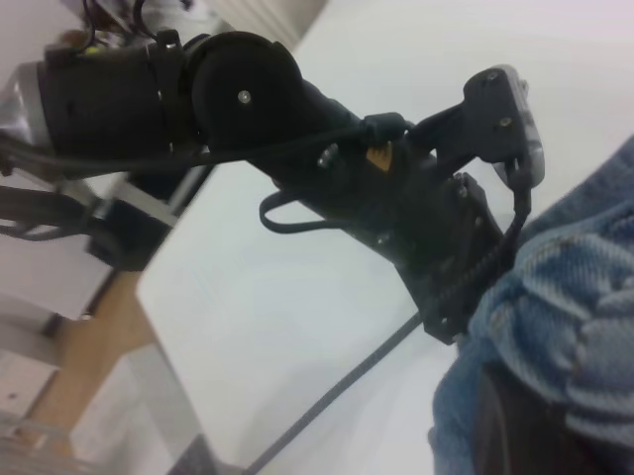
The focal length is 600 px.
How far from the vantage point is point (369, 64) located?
28.04 inches

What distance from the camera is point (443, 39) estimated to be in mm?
633

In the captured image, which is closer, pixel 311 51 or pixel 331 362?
pixel 331 362

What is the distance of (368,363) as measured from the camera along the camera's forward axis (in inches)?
19.68

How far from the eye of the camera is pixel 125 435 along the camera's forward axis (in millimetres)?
1380

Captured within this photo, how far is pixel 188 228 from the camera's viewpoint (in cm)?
85.5

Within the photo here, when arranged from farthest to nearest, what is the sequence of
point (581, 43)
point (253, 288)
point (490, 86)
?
point (253, 288)
point (581, 43)
point (490, 86)

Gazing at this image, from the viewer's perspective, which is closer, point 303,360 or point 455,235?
point 455,235

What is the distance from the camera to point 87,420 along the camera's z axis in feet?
5.097

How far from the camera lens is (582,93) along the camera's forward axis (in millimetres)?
467

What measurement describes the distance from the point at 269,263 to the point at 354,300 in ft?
0.499

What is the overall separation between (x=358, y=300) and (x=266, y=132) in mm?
290

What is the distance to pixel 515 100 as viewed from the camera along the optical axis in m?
0.301

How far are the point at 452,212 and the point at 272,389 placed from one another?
30.4cm

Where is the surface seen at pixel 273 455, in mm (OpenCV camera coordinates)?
(-33, 188, 533)

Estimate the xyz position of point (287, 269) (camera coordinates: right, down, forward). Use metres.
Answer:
(-0.026, 0.029, 0.645)

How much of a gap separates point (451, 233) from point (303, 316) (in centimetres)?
27.3
